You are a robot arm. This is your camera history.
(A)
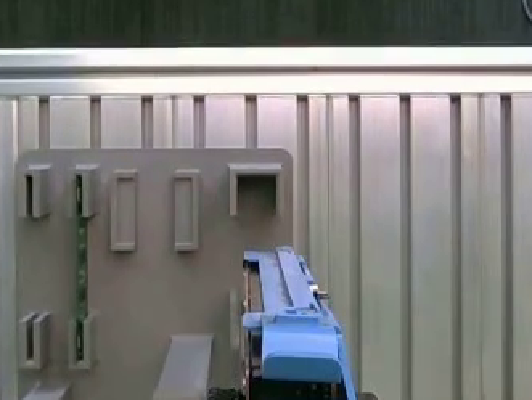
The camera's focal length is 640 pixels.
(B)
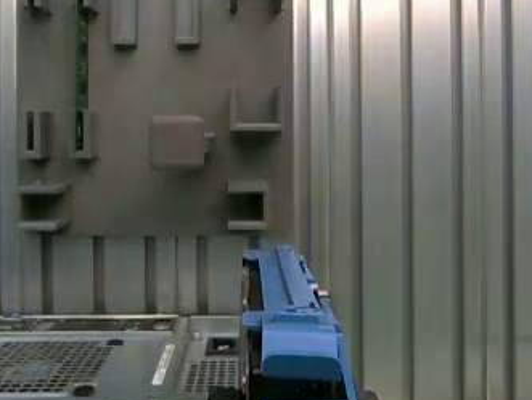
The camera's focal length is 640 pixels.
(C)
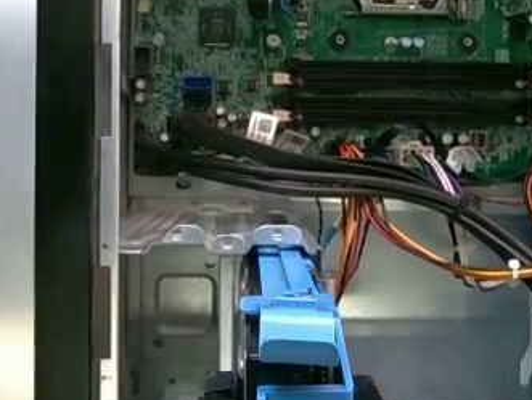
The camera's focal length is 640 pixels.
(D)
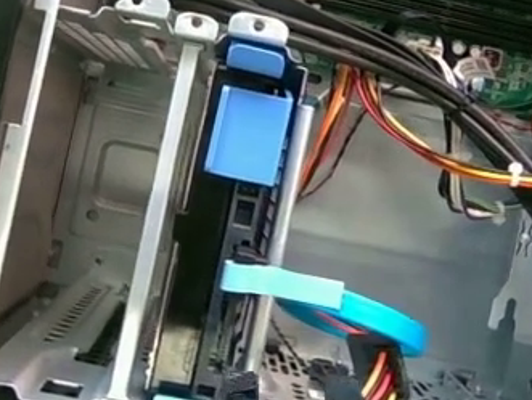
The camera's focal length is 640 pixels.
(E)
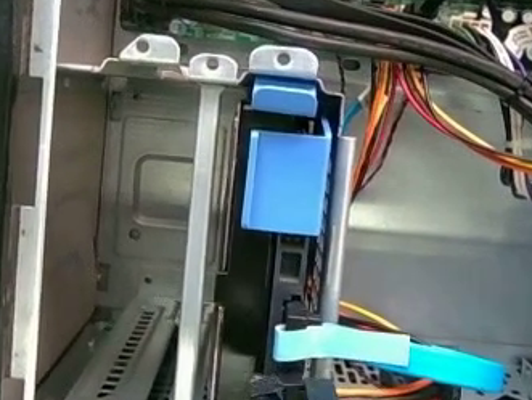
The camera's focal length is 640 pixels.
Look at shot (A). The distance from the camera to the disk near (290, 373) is 14 centimeters.
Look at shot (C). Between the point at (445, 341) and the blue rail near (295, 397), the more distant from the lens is the point at (445, 341).
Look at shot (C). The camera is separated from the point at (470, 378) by 40 centimeters.
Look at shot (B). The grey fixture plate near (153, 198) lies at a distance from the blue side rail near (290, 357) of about 36 centimeters.
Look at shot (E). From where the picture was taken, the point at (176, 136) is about 32 centimeters away.
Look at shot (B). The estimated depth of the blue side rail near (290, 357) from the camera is 14 centimeters.
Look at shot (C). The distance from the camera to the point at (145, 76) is 36 centimeters.
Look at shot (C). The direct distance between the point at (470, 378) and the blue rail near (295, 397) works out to 29 centimeters.
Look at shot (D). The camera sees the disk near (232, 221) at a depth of 19 centimeters.
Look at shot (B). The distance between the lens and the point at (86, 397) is 33 centimeters.
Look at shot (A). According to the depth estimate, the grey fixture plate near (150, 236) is 48 centimeters from the camera.
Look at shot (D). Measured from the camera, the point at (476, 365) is 36 centimeters away.
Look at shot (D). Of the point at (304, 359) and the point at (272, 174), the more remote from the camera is the point at (304, 359).
